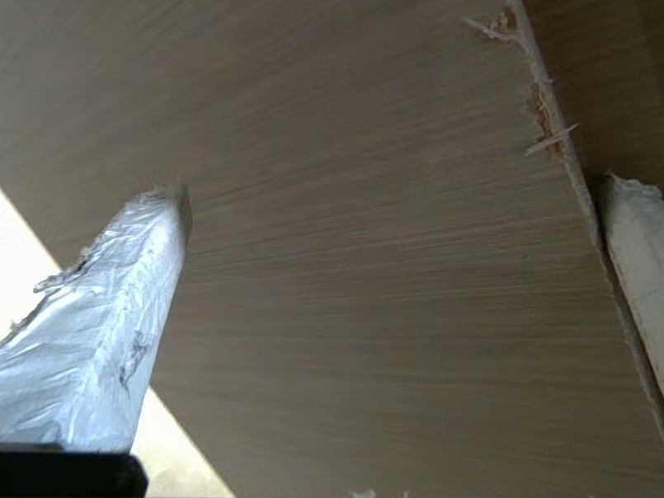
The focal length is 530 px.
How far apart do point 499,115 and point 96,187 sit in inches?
5.89

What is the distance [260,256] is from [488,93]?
9.4 centimetres

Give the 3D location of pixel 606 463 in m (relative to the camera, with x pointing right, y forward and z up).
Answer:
(0.083, 0.158, -0.065)

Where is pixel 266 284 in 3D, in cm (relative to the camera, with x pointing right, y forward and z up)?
(-2.3, 18.7, -1.2)

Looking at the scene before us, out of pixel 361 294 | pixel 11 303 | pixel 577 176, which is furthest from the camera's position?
pixel 11 303

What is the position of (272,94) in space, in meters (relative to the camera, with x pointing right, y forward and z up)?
(-0.016, 0.141, 0.041)

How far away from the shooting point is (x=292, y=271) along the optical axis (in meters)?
0.176

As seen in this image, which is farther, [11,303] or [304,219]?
[11,303]

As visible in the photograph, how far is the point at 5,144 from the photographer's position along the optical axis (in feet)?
0.690

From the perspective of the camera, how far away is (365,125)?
0.438 ft

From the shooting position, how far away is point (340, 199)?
5.89 inches

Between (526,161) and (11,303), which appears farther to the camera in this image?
(11,303)

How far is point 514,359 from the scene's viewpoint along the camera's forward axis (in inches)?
6.04

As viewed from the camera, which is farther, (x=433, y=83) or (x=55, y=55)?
(x=55, y=55)

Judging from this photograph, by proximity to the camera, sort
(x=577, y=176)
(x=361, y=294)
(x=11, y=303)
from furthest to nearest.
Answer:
(x=11, y=303), (x=361, y=294), (x=577, y=176)

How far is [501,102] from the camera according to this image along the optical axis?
0.386 feet

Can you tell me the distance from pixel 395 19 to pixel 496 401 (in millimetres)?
117

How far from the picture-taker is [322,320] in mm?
182

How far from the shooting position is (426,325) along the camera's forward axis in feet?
0.528

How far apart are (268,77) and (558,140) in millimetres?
74

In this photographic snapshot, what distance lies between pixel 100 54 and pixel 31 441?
131 mm

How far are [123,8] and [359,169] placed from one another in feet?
0.263

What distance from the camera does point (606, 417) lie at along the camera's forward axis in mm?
151
